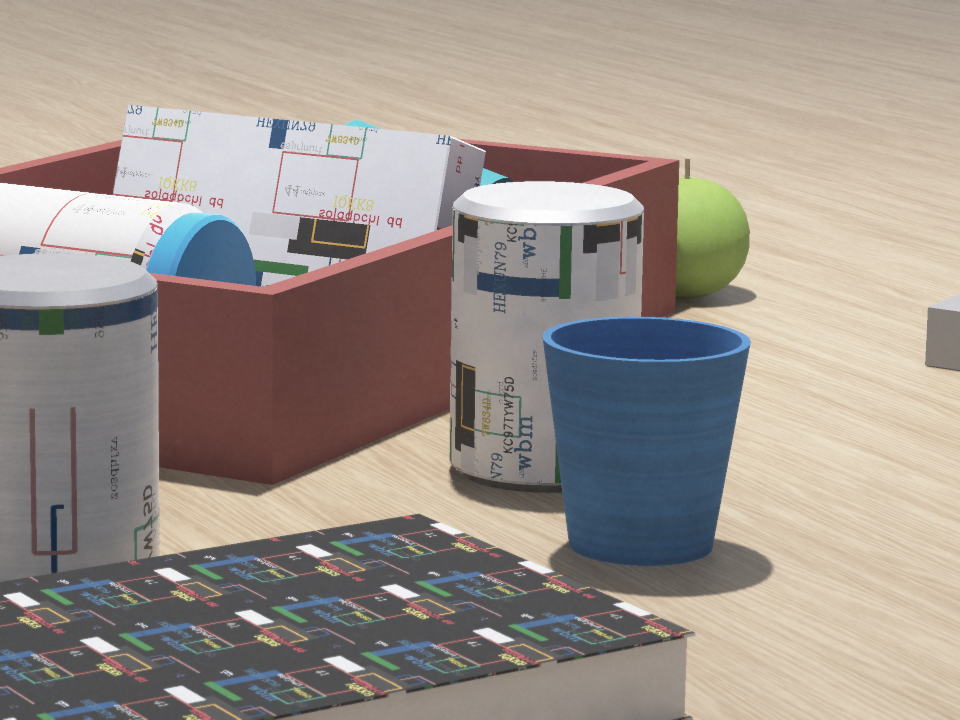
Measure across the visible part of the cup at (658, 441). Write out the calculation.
Actual span ≈ 6.2 cm
Edges: (556, 441), (731, 441)
Span in pixels = 731 − 556 = 175 px
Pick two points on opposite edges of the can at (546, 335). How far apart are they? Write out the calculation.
Actual span ≈ 12.4 cm
Edges: (544, 492), (548, 182)
Span in pixels = √((548 − 544)² + (492 − 182)²) = 310 px
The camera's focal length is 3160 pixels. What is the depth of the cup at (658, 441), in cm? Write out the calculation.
Distance = focal length × actual span / span in pixels = 3160 × 6.2 / 175 = 112.0 cm
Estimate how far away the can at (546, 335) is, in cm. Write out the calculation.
Distance = focal length × actual span / span in pixels = 3160 × 12.4 / 310 = 126.4 cm
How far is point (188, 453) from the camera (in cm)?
123.4
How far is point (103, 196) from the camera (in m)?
1.367
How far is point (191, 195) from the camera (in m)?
1.458
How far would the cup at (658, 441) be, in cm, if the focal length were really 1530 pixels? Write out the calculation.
Distance = focal length × actual span / span in pixels = 1530 × 6.2 / 175 = 54.2 cm
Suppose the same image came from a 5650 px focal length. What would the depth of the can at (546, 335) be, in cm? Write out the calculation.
Distance = focal length × actual span / span in pixels = 5650 × 12.4 / 310 = 226.0 cm
